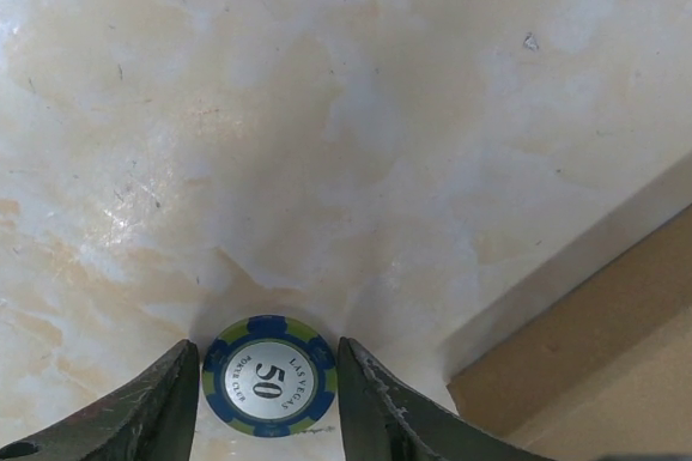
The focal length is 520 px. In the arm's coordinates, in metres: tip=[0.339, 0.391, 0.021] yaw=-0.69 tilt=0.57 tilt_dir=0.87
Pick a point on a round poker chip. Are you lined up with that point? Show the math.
Round poker chip: at (268, 359)
Where the gripper would land: (268, 350)
Error right in the image ≈ 0.000 m
Error up in the image ≈ -0.001 m
Image right, in the arm's axes = (cos(yaw), sin(yaw)) = (cos(-0.69), sin(-0.69)) = (0.771, -0.637)
Image up, in the arm's axes = (-sin(yaw), cos(yaw)) = (0.637, 0.771)
Move = error right × image right + error up × image up = 0.000 × (0.771, -0.637) + (-0.001) × (0.637, 0.771) = (-0.001, -0.001) m
New position = tip + move = (0.339, 0.391) + (-0.001, -0.001) = (0.338, 0.390) m
Distance to move = √((-0.001)² + (-0.001)²) = 0.001 m
Lined up (within 0.02 m)? 0.001 < 0.02, so yes
